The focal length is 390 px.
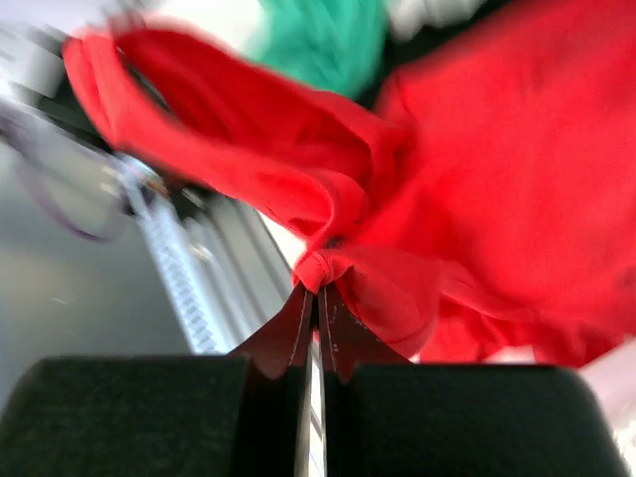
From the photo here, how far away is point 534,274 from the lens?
0.743 ft

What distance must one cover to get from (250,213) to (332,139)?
181mm

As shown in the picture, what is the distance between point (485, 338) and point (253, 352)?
20.7cm

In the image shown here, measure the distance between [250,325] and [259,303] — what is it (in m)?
0.022

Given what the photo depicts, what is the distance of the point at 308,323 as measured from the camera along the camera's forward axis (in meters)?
0.101

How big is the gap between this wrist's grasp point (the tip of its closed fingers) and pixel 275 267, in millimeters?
214

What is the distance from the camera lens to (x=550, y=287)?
0.735ft

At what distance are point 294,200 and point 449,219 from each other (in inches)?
4.69

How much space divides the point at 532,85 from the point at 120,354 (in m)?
0.449

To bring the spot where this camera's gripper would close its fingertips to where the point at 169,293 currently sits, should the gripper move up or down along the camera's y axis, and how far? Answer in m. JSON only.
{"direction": "down", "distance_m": 0.035}

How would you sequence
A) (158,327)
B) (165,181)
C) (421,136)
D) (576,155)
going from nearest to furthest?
(576,155)
(421,136)
(158,327)
(165,181)

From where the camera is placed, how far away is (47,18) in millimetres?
543

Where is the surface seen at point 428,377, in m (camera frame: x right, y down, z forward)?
(0.009, 0.011, 0.033)

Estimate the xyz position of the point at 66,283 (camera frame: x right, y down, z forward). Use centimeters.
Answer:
(-32.4, 5.1, 49.2)

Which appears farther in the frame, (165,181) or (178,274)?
(165,181)

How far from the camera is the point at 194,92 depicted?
0.189m

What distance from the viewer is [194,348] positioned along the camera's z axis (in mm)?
380

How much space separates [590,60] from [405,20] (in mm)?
149

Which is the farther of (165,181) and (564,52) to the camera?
(165,181)

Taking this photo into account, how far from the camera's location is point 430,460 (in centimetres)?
2.9

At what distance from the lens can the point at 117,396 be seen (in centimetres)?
3.2

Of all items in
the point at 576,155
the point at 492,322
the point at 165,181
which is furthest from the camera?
the point at 165,181

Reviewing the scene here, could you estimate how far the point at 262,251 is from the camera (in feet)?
1.214

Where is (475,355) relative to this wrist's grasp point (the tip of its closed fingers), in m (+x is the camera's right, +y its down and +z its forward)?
(0.101, 0.054, 0.097)

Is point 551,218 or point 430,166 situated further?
point 430,166

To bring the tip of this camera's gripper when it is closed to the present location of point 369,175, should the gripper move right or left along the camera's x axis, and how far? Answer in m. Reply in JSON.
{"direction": "right", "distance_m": 0.032}

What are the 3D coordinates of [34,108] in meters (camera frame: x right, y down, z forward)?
(-0.226, -0.107, 0.304)
